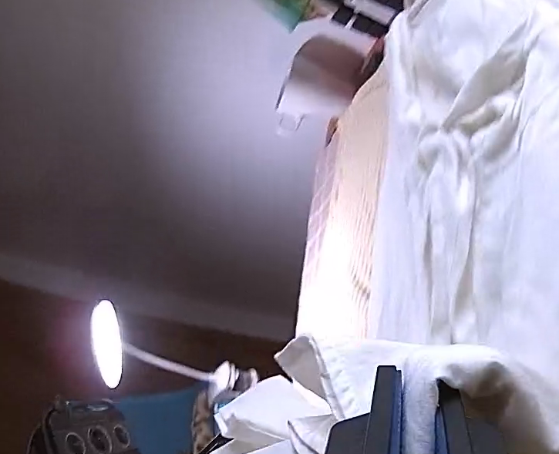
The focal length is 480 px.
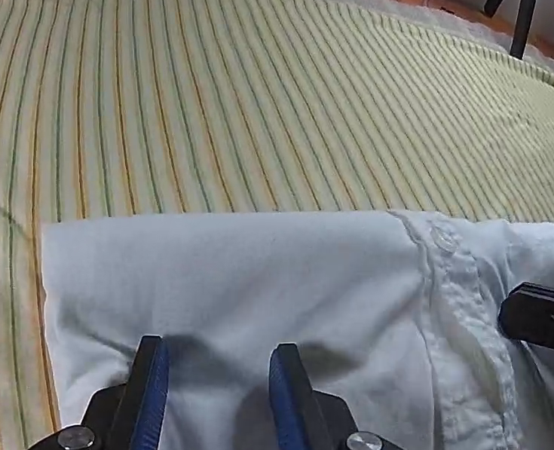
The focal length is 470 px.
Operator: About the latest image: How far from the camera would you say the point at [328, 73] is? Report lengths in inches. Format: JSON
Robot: {"answer_in": 10}
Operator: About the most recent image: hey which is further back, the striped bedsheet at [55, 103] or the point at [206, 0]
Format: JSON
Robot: {"answer": "point at [206, 0]"}
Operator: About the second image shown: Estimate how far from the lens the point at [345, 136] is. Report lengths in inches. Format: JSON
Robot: {"answer_in": 9}
